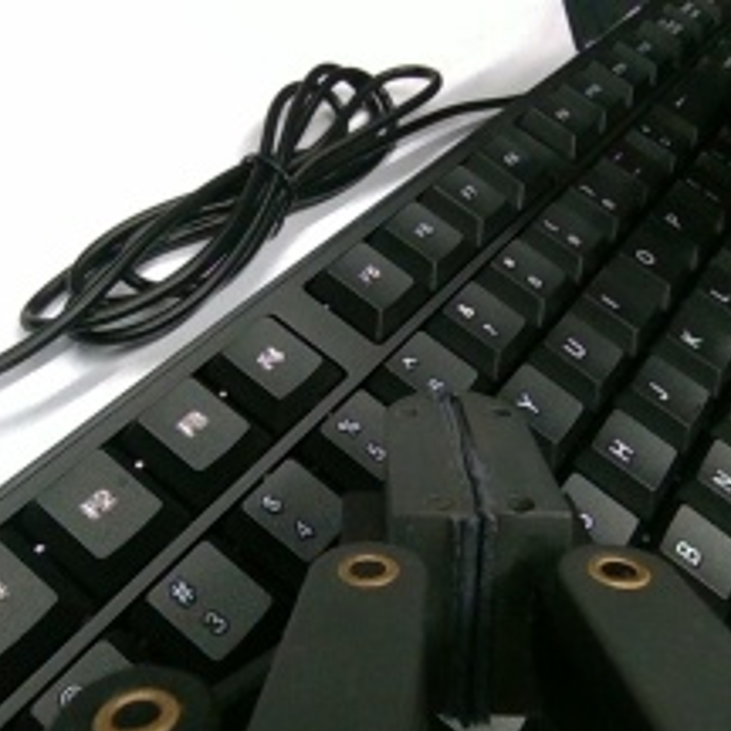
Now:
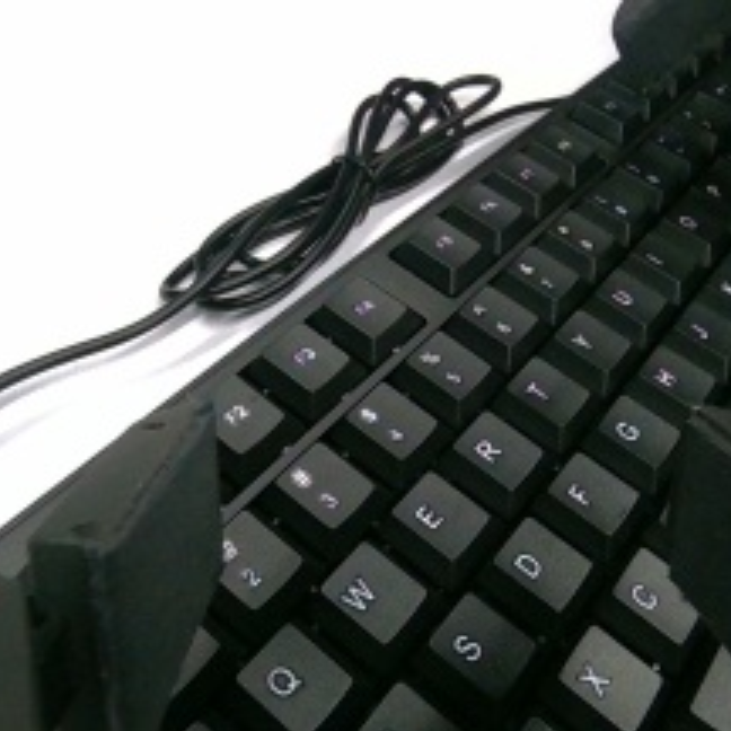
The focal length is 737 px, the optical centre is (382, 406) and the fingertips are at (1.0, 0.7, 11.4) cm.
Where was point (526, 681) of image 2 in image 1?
out of view
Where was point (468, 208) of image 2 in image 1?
[400, 231]
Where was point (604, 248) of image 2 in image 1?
[554, 287]
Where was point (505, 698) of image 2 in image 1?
out of view
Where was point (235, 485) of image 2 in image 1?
[95, 599]
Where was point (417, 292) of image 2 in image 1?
[337, 337]
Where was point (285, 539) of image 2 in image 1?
[153, 677]
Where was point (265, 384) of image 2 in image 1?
[142, 456]
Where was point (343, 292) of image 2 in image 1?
[245, 337]
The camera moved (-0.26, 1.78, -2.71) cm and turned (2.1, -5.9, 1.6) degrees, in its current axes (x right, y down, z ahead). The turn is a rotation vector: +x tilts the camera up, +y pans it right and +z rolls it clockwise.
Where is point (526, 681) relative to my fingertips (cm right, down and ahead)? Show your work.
Match in image 1: out of view, so can't triangulate
Estimated depth ≈ 11.8 cm
Right of the camera = (x - centre x) × depth / focal length = (526 - 382) × 11.8 / 737 = 2.3 cm
Down from the camera = (y - centre y) × depth / focal length = (681 - 406) × 11.8 / 737 = 4.4 cm
Offset = (right, down, depth) - fingertips = (2.3, 4.4, 11.8) - (1.0, 0.7, 11.4) = (1.3, 3.7, 0.4) cm
Between the fingers? no
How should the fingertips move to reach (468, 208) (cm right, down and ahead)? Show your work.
Match in image 1: (400, 231)
Lens distortion: small
Corrected for the turn = (400, 231) rotated by (-2.1, 5.9, -1.6) degrees = (471, 257)
Disparity in y = 257 - 208 = 49 px
Pixels from centre = 257 - 406 = -149 px
Depth = (focal length × move down - pixels from centre × move ahead) / disparity = (737 × 1.78 - (-149) × (-2.71)) / 49 = (1311.86 - 403.79) / 49 = 908.07 / 49 = 18.5 cm
Right of the camera = (x - centre x) × depth / focal length = (468 - 382) × 18.5 / 737 = 2.2 cm
Down from the camera = (y - centre y) × depth / focal length = (208 - 406) × 18.5 / 737 = -5.0 cm
Offset = (right, down, depth) - fingertips = (2.2, -5.0, 18.5) - (1.0, 0.7, 11.4) = (1.2, -5.7, 7.1) cm
Between the fingers? no
